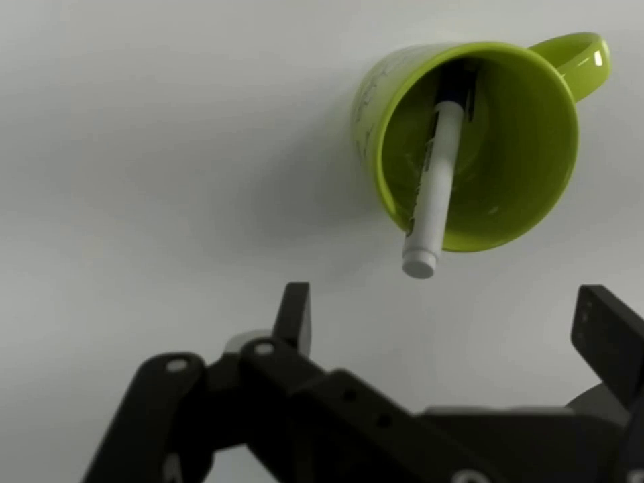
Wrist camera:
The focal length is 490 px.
Measured from the camera, the closer of the spot at column 321, row 155 and the spot at column 543, row 210 is the spot at column 543, row 210.
Judging by eye, the white marker at column 436, row 182 is 202 millimeters from the camera.
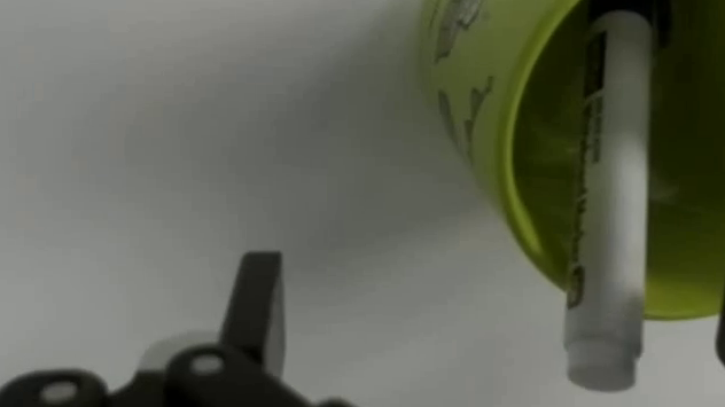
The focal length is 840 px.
Measured from the camera, the closer of the spot at column 350, row 155 and the white marker at column 612, row 185 is the white marker at column 612, row 185.
Judging by eye, the spot at column 117, row 140 is 249 millimeters from the camera.
